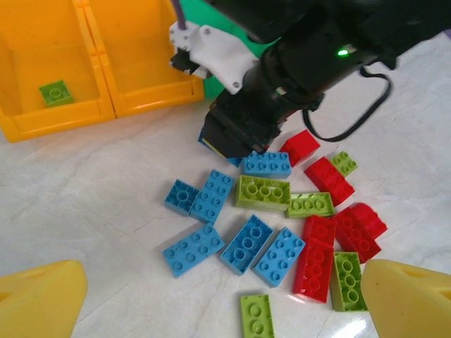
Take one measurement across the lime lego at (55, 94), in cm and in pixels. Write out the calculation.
Real span ≈ 3.2 cm
Endpoints: (44, 98), (69, 90)
Span in the image = √((69 - 44)² + (98 - 90)²) = 26 px
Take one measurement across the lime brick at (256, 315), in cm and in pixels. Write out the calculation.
Real span ≈ 3.3 cm
Endpoints: (241, 317), (271, 315)
Span in the image = √((271 - 241)² + (317 - 315)²) = 30 px
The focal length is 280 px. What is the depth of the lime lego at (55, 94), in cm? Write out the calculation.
Depth = focal length × real span / span in the image = 280 × 3.2 / 26 = 34.5 cm
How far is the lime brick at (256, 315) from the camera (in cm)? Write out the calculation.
Depth = focal length × real span / span in the image = 280 × 3.3 / 30 = 30.8 cm
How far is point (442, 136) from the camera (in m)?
0.47
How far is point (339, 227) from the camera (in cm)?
34.1
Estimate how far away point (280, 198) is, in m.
0.34
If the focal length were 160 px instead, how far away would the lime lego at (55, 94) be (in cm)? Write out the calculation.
Depth = focal length × real span / span in the image = 160 × 3.2 / 26 = 19.7 cm
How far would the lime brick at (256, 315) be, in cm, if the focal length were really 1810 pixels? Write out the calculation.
Depth = focal length × real span / span in the image = 1810 × 3.3 / 30 = 199.1 cm
